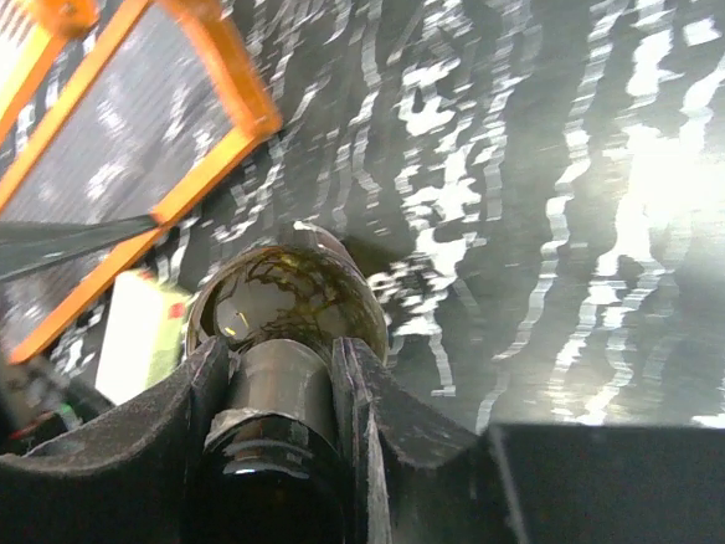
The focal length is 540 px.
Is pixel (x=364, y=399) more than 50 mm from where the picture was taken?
yes

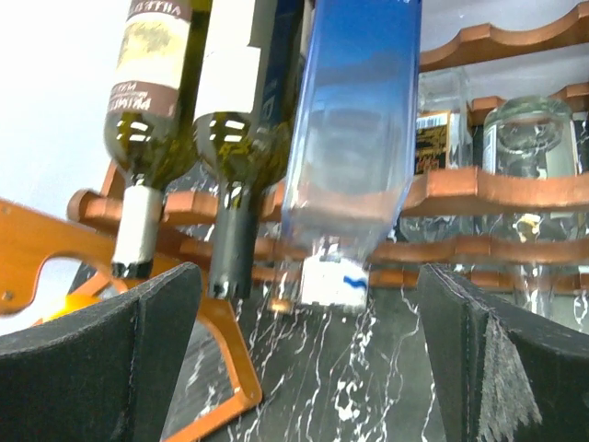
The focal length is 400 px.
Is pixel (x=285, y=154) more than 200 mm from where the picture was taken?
yes

